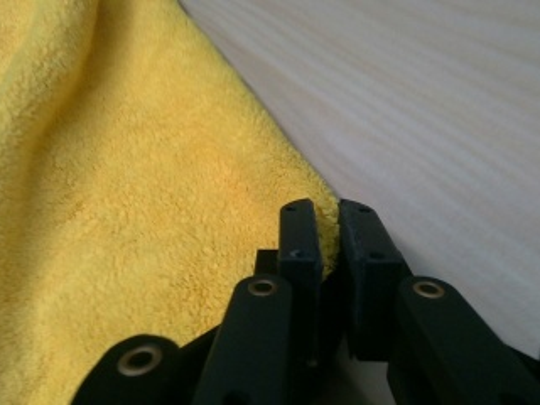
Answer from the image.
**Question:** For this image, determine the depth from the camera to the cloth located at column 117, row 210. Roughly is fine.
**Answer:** Around 0.15 metres

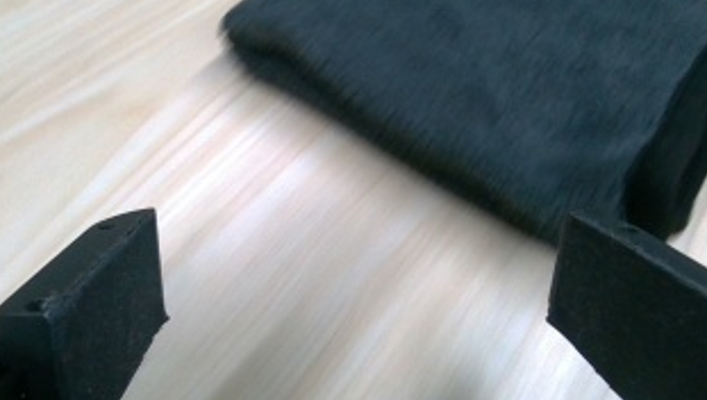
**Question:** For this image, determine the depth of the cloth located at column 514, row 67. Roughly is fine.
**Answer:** Around 0.17 metres

